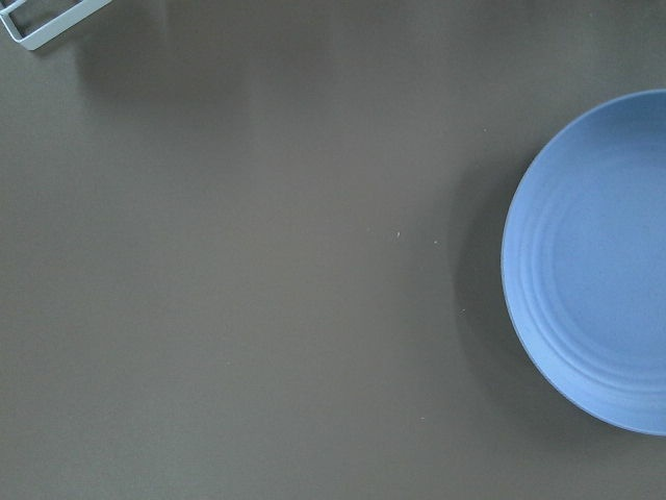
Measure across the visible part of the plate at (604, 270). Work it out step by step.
True span ≈ 19.2 cm
Opposite edges: (583, 114), (583, 409)
Span in pixels = 409 - 114 = 295 px
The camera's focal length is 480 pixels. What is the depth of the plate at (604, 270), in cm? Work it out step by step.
Depth = focal length * true span / span in pixels = 480 * 19.2 / 295 = 31.2 cm
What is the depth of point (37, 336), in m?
0.345
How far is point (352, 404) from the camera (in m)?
0.342
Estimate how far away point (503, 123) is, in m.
0.345
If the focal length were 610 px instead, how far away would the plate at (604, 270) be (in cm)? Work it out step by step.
Depth = focal length * true span / span in pixels = 610 * 19.2 / 295 = 39.7 cm
